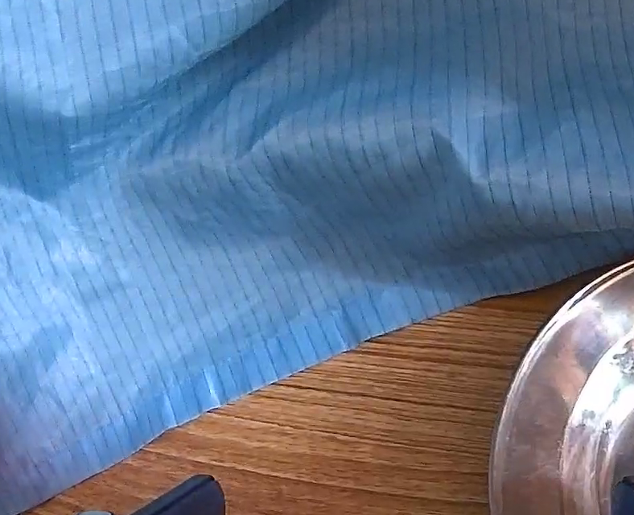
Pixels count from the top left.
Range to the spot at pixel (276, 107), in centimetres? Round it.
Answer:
Its depth is about 19 centimetres.
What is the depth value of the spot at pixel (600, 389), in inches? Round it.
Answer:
Looks like 6 inches.
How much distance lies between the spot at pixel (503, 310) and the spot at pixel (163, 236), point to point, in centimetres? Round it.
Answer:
Somewhere around 12 centimetres.
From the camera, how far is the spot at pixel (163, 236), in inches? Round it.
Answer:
Its depth is about 9 inches.
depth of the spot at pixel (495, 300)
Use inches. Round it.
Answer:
Around 8 inches.
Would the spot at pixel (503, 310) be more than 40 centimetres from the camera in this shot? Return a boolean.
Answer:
False
